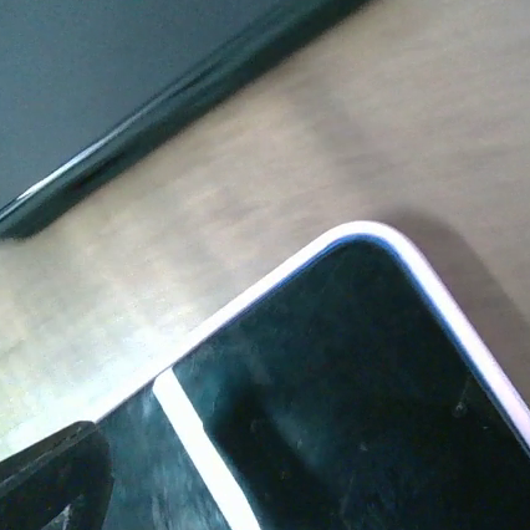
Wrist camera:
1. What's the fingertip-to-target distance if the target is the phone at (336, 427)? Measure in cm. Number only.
1.3
